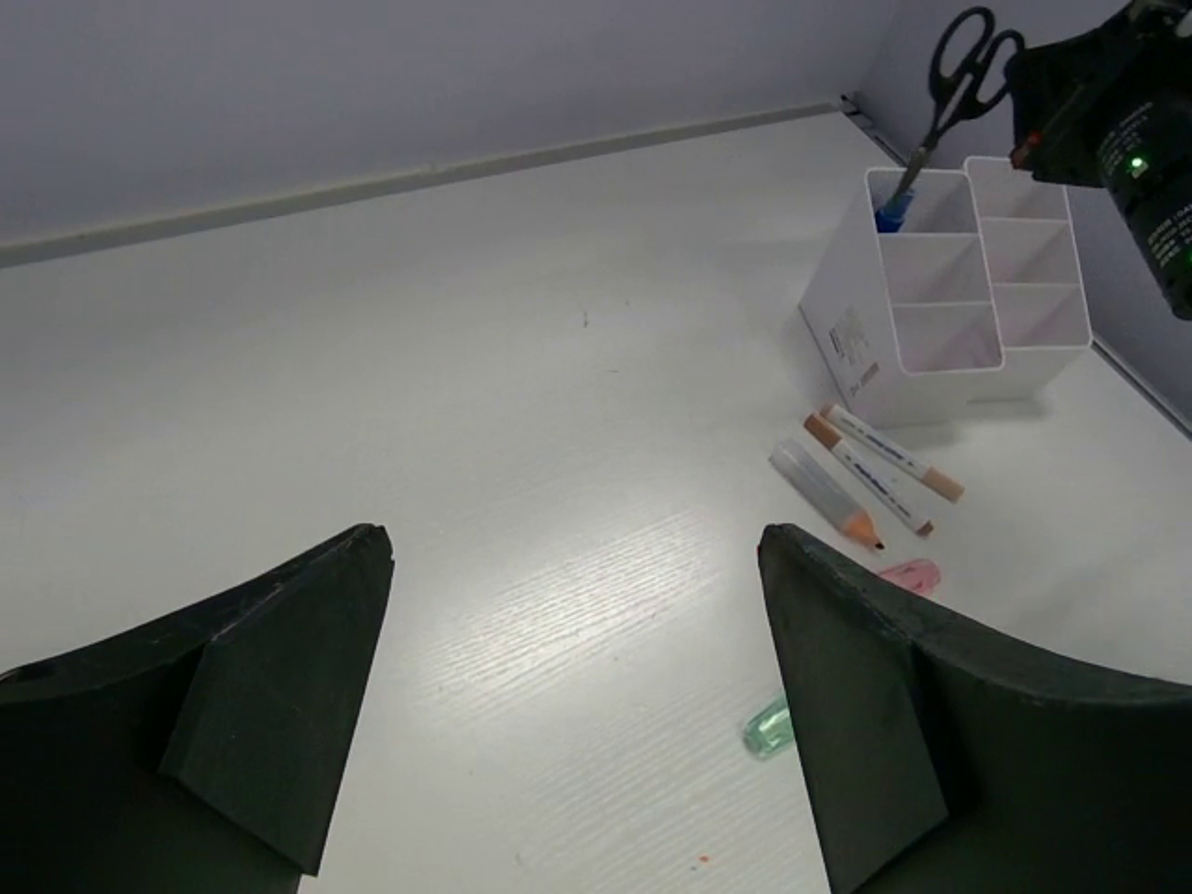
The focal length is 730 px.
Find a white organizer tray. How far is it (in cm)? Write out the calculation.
Location: (950, 311)
Edges: (802, 314), (1077, 263)
Apparent span = √((1077 − 802)² + (314 − 263)²) = 280 px
True span ≈ 22.3 cm
Depth = focal length × true span / apparent span = 730 × 22.3 / 280 = 58.1 cm
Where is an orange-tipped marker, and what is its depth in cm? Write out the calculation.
Location: (792, 460)
Edges: (777, 446), (880, 548)
Apparent span = √((880 − 777)² + (548 − 446)²) = 145 px
True span ≈ 10.3 cm
Depth = focal length × true span / apparent span = 730 × 10.3 / 145 = 51.9 cm
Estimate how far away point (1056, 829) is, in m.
0.058
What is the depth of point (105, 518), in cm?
42.6
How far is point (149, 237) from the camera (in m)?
0.560
